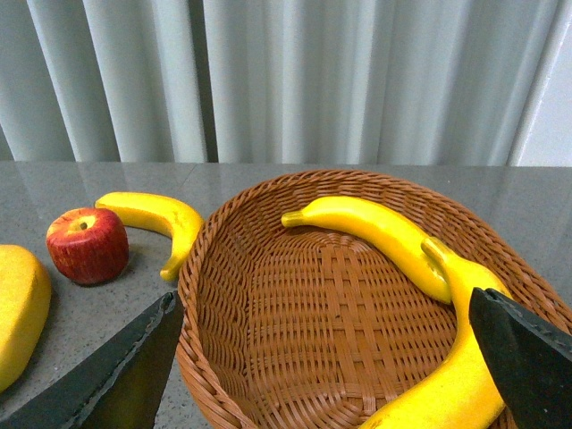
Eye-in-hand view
To set a cup down right next to the banana near (156, 219), which side of the image should it go on, left or right?
=> Left
Suppose the banana near (156, 219) and a cup placed at the exact middle of the image trade positions. Which way does the cup travel, right or left?
=> Left
